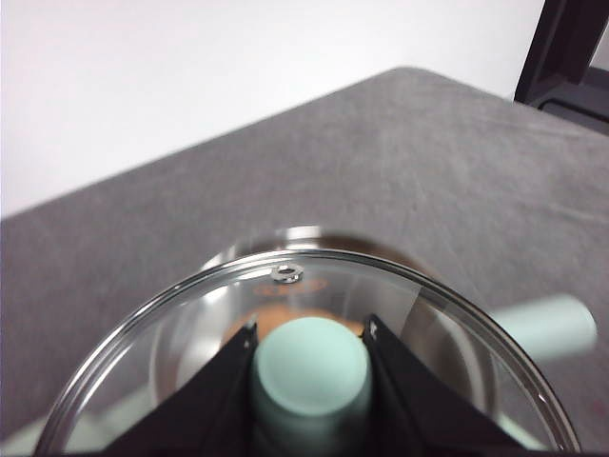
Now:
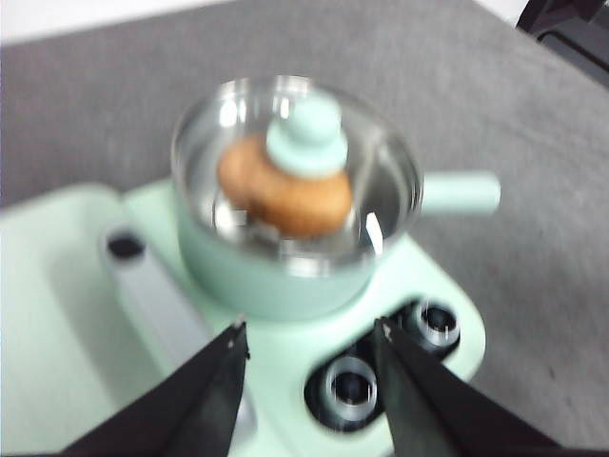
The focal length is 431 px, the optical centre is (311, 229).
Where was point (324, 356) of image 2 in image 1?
out of view
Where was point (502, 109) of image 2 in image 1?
[536, 193]
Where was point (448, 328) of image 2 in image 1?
out of view
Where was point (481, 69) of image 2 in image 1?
[499, 153]
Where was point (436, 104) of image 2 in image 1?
[461, 200]
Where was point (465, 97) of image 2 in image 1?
[491, 187]
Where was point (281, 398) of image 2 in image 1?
out of view
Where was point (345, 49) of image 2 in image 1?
[351, 160]
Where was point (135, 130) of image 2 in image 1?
[134, 295]
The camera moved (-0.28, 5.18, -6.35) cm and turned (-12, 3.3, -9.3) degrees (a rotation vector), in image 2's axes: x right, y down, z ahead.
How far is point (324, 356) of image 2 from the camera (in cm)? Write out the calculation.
Match in image 1: out of view, so can't triangulate
Depth by eye: about 29.2 cm
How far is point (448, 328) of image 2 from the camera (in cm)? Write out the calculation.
Match in image 1: out of view, so can't triangulate
Depth by eye: about 30.7 cm
